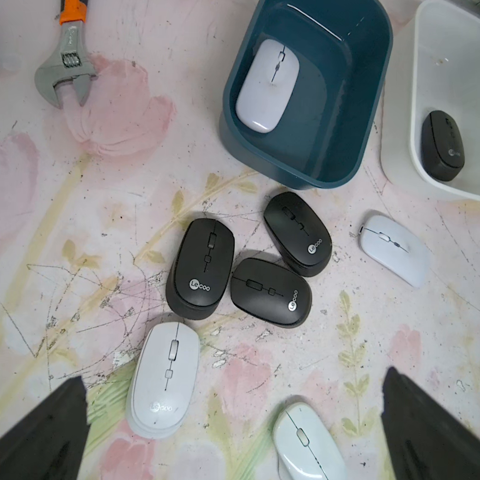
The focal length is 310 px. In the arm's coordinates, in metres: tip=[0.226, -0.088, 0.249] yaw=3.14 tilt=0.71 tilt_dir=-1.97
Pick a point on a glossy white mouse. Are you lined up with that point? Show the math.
Glossy white mouse: at (387, 242)
Going straight down, the gripper lands at: (164, 314)
Gap right in the image ≈ 0.268 m
Gap up in the image ≈ 0.076 m
Image right, in the arm's axes = (cos(yaw), sin(yaw)) = (cos(3.14), sin(3.14)) = (-1.000, 0.002)
Image up, in the arm's axes = (-sin(yaw), cos(yaw)) = (-0.002, -1.000)
Move = gap right × image right + gap up × image up = 0.268 × (-1.000, 0.002) + 0.076 × (-0.002, -1.000) = (-0.268, -0.075) m
Target = tip + move = (0.226, -0.088) + (-0.268, -0.075) = (-0.042, -0.163) m
Length of the move = √((-0.268)² + (-0.075)²) = 0.278 m
Lined up (within 0.02 m)? 0.278 ≥ 0.02, so no
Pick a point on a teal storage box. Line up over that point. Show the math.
Teal storage box: at (317, 13)
Going straight down, the gripper lands at: (164, 314)
Gap right in the image ≈ 0.180 m
Gap up in the image ≈ 0.355 m
Image right, in the arm's axes = (cos(yaw), sin(yaw)) = (cos(3.14), sin(3.14)) = (-1.000, 0.002)
Image up, in the arm's axes = (-sin(yaw), cos(yaw)) = (-0.002, -1.000)
Move = gap right × image right + gap up × image up = 0.180 × (-1.000, 0.002) + 0.355 × (-0.002, -1.000) = (-0.181, -0.355) m
Target = tip + move = (0.226, -0.088) + (-0.181, -0.355) = (0.045, -0.443) m
Length of the move = √((-0.181)² + (-0.355)²) = 0.398 m
Already lined up (within 0.02 m)? 0.398 ≥ 0.02, so no
